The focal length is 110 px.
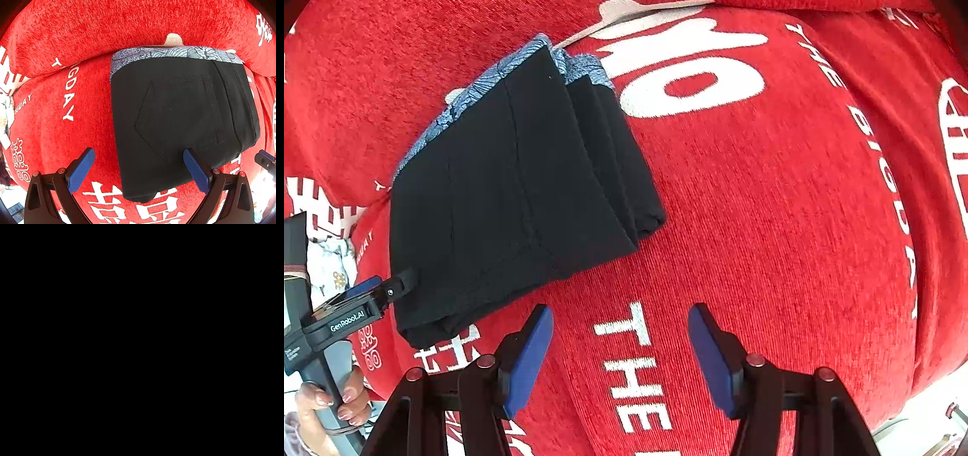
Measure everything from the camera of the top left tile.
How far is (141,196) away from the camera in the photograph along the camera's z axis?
10.3 cm

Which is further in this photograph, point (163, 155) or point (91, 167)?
point (91, 167)

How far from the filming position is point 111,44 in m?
0.16

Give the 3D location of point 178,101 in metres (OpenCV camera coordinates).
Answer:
(0.044, -0.018, 0.115)

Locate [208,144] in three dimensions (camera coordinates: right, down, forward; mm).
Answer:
(85, 33, 107)

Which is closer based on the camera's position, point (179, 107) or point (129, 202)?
point (179, 107)

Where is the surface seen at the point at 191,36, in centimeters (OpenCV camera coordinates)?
(10.6, -16.2, 15.1)

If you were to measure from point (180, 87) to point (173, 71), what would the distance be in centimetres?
2.1

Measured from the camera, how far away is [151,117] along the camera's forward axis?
114 millimetres

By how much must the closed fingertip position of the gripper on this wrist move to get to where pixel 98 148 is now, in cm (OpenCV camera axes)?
(-7.0, 2.0, 4.5)

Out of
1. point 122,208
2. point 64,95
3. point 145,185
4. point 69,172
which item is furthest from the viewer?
point 64,95

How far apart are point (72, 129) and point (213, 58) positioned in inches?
11.33

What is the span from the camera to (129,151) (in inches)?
4.45

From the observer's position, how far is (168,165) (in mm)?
106

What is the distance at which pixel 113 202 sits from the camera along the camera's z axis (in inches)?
6.17

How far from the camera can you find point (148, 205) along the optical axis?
0.15 m

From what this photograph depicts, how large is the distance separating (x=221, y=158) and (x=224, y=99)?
8.1 cm

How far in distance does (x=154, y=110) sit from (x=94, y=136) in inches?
4.92

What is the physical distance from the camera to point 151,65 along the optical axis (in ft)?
0.38

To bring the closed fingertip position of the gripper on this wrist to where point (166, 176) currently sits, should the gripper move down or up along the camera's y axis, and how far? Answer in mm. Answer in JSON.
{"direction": "down", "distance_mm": 32}

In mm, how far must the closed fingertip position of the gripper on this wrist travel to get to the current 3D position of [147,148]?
22

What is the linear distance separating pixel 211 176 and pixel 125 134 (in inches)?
3.73

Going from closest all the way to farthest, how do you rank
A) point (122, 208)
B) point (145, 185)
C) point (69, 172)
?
1. point (69, 172)
2. point (145, 185)
3. point (122, 208)

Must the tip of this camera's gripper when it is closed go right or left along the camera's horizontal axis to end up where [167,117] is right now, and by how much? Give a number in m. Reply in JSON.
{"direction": "right", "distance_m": 0.031}

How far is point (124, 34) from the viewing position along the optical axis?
0.476 ft

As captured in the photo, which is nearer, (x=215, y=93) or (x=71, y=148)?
(x=215, y=93)

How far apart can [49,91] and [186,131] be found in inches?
12.88
